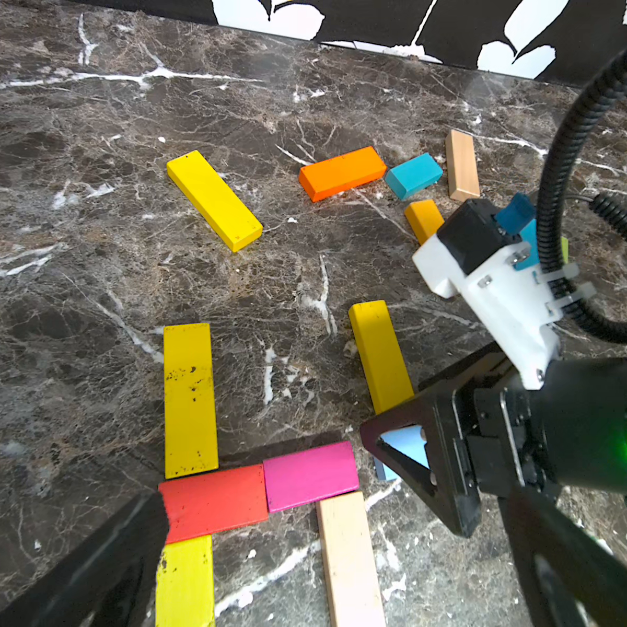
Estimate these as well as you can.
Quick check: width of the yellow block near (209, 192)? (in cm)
About 3.2 centimeters, judging by the image.
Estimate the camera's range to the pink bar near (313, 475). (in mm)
Roughly 224 millimeters.
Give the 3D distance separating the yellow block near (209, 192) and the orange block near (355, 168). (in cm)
Around 14.3 centimeters, point to point.
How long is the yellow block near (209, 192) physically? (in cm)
Estimated 9.4 centimeters.
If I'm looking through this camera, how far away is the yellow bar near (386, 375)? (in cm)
Its depth is about 26.6 centimeters.
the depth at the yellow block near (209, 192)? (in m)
Roughly 0.292 meters from the viewpoint.
